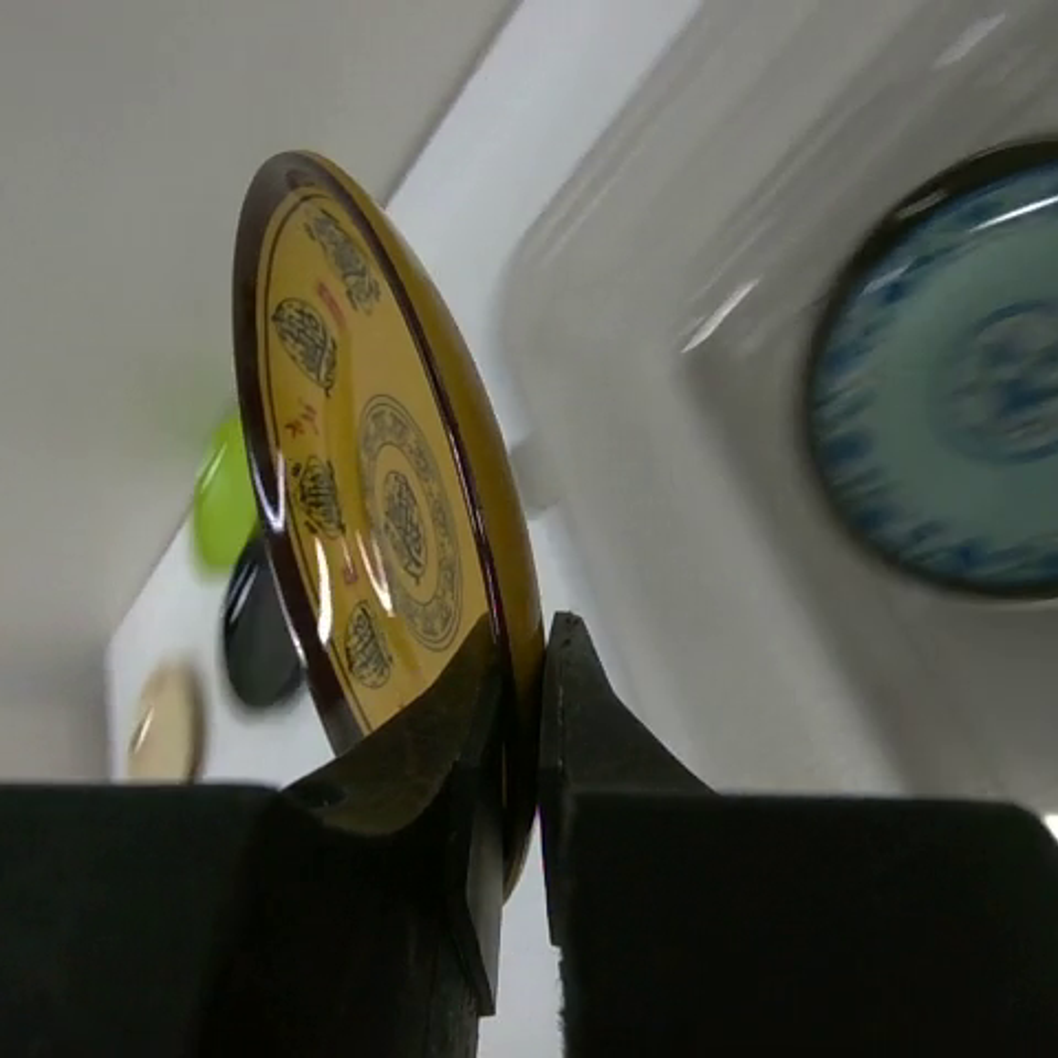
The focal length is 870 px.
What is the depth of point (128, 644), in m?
0.91
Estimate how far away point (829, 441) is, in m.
0.31
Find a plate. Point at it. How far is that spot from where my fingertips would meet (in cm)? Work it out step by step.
Where the fingertips would meet: pixel (532, 634), depth ≈ 14.9 cm
Plate: pixel (1028, 386), depth ≈ 26.6 cm
Ahead = object depth - fingertip depth = 26.6 - 14.9 = 11.7 cm
Right of the fingertips ≈ 14.9 cm
Down from the fingertips ≈ -6.1 cm
Total distance = sqrt(ahead^2 + right^2 + down^2) = sqrt(11.7^2 + 14.9^2 + (-6.1)^2) = 19.9 cm
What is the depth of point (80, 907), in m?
0.03
